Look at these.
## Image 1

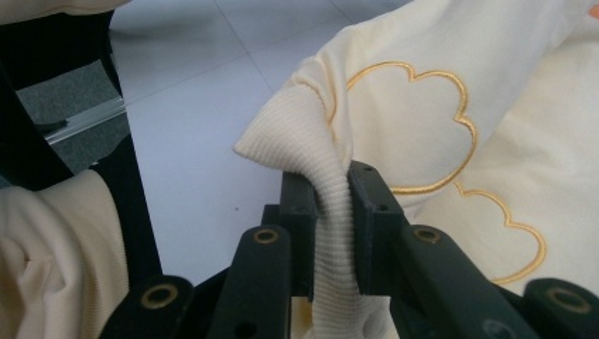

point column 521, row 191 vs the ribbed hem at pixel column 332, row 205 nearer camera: The ribbed hem at pixel column 332, row 205.
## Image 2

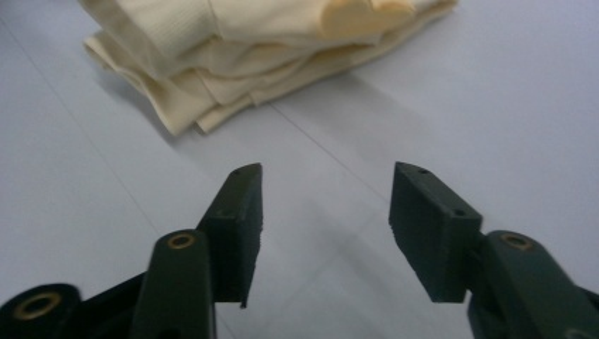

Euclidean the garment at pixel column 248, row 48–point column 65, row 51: 6 inches.
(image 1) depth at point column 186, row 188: 8 inches.
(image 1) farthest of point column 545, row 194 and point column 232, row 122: Point column 232, row 122.
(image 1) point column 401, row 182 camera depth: 6 inches.
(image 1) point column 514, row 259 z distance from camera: 6 inches.
